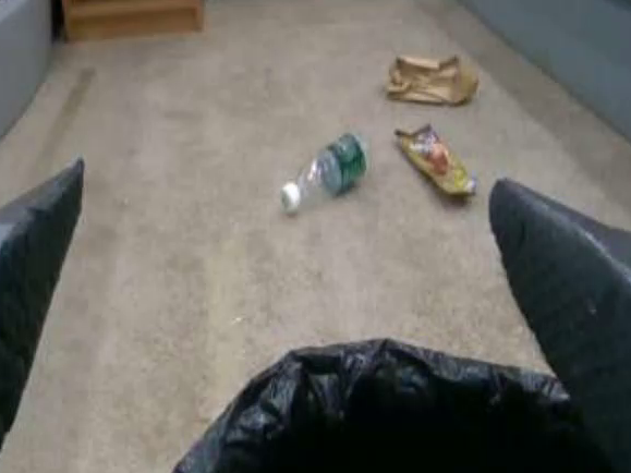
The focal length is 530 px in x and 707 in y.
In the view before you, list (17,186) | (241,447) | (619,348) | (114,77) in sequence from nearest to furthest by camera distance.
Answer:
(619,348)
(241,447)
(17,186)
(114,77)

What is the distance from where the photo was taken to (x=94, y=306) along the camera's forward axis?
0.690m

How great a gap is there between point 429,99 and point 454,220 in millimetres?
360

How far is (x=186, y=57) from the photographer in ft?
4.495

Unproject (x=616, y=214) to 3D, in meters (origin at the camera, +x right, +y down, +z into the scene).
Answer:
(0.457, -0.028, 0.879)

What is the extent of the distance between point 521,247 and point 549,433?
0.485ft

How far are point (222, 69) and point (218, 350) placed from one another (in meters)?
0.788

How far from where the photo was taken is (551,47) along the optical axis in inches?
48.28

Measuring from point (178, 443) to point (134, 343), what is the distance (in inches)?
5.43

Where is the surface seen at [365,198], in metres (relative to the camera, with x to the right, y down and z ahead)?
(0.079, -0.047, 0.895)

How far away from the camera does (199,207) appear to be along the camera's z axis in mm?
863

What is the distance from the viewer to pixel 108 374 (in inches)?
24.04

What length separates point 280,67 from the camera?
4.311 ft

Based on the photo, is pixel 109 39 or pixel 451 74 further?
pixel 109 39

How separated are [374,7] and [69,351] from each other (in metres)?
1.312

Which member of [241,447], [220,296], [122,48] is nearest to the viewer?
[241,447]

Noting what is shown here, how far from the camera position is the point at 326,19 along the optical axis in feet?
5.198

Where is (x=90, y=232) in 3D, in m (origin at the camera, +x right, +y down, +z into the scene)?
(-0.357, -0.004, 0.806)

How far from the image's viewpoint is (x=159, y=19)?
1504mm

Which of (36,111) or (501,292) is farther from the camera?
(36,111)

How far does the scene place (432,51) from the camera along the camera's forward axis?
1388 millimetres

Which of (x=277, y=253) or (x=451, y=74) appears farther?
(x=451, y=74)

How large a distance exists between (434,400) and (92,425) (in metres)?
0.450
